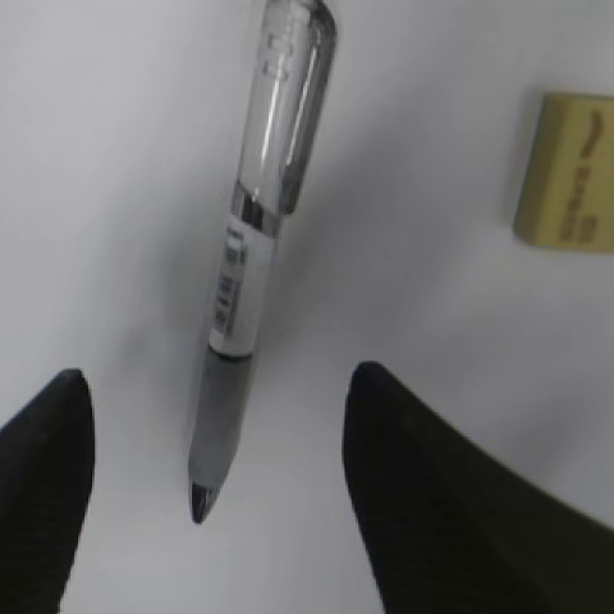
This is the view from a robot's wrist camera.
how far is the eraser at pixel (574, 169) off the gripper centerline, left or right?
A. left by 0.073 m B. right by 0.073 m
B. right by 0.073 m
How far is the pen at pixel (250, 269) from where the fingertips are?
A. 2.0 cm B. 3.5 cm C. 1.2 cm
B. 3.5 cm
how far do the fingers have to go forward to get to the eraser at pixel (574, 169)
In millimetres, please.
25 mm
